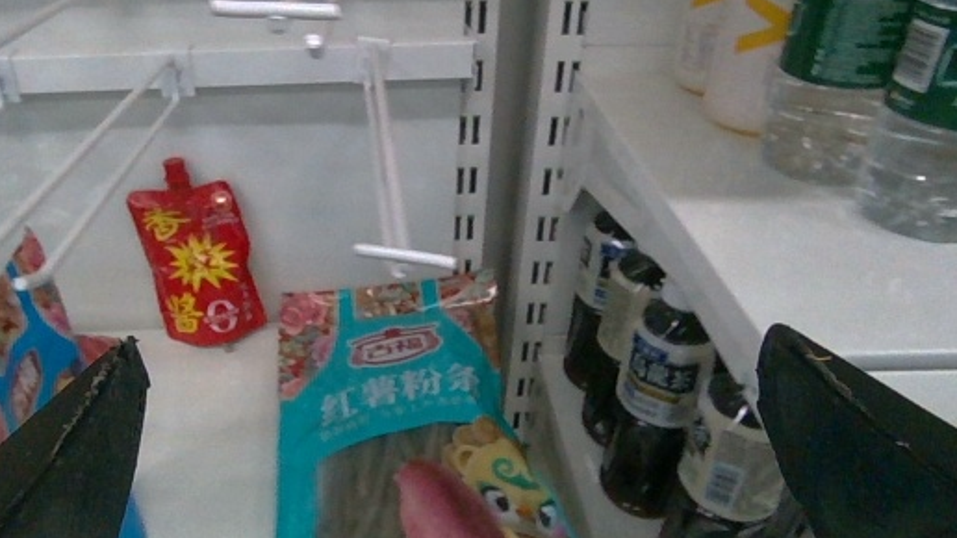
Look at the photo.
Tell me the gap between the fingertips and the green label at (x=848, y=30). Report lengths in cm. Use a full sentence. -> The separation between the fingertips and the green label at (x=848, y=30) measures 38.8 cm.
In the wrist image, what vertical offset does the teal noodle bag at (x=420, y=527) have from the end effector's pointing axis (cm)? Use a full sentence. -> The vertical component of the teal noodle bag at (x=420, y=527)'s offset from the gripper axis, in the wrist image, is 32.9 cm down.
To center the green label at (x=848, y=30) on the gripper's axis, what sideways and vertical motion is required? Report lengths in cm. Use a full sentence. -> The alignment correction needed for the green label at (x=848, y=30) in the gripper's own frame is 23.8 cm right and 4.5 cm down.
